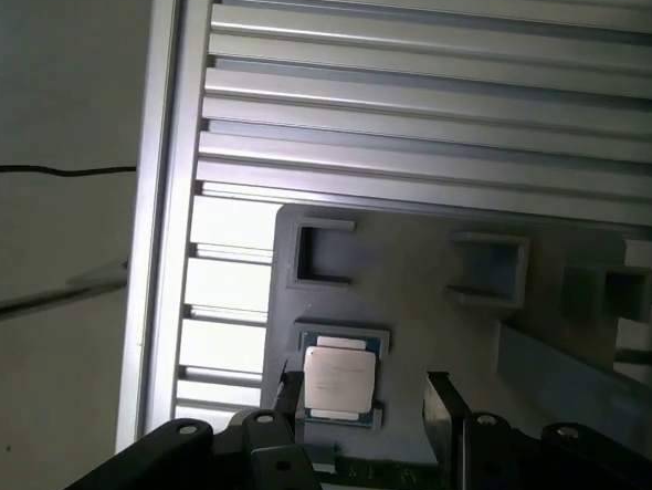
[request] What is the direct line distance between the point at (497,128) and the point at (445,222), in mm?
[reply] 68 mm
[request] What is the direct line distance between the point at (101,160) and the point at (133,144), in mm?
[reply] 93 mm
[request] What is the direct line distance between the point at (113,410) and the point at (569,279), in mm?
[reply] 1199 mm
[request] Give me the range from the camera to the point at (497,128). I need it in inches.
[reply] 10.7 in
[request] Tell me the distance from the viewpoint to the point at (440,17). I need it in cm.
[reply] 27.2 cm
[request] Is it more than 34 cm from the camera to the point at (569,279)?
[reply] no
